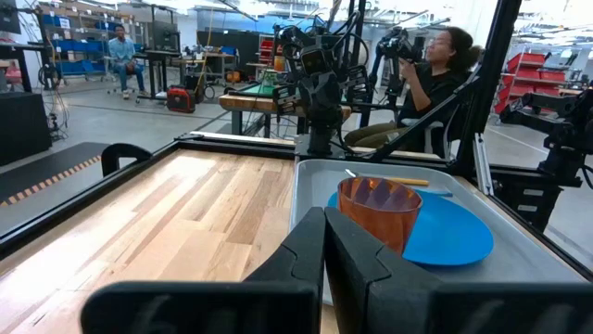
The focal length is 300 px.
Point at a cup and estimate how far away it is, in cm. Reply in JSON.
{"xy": [392, 199], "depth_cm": 35.0}
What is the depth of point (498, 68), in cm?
66.7
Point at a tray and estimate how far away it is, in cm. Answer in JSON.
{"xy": [520, 261], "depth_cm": 41.7}
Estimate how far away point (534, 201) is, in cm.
74.8
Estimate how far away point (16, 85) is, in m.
3.38
